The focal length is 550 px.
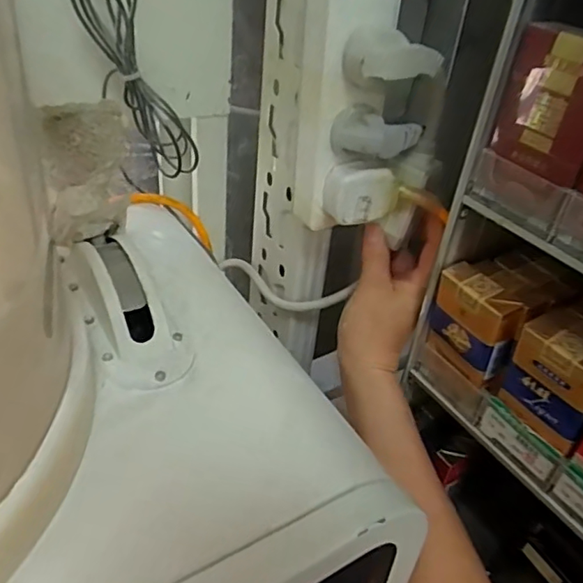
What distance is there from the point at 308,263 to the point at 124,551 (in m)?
0.295

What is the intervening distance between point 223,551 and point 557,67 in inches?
10.96

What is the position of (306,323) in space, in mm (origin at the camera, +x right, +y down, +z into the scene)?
(14, 30, 521)

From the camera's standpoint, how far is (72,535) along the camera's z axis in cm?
22.3

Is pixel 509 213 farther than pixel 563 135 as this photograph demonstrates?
Yes

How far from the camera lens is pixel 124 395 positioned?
0.281 metres

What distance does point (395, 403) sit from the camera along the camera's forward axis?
0.399 meters

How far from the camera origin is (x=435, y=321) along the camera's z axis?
0.404 metres

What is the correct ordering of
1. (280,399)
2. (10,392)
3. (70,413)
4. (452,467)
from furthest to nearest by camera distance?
(452,467), (280,399), (70,413), (10,392)

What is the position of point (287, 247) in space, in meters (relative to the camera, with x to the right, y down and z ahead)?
(-0.003, -0.038, 0.475)

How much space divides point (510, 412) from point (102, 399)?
25.9cm

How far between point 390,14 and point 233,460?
0.275 meters

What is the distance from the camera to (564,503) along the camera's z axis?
13.55 inches

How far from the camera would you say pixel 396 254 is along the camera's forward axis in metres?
0.461

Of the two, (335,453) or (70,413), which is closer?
(70,413)

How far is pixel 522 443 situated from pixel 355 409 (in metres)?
0.114

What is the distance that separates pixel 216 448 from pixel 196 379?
4.5 centimetres

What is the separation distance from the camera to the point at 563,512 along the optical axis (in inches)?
13.50

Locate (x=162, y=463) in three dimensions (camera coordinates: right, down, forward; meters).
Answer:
(-0.060, 0.080, 0.255)

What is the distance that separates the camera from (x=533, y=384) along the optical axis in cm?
34.1

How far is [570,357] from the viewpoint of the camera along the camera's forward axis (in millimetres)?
313

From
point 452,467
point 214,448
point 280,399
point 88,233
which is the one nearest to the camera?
point 214,448

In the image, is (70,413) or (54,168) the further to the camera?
(54,168)
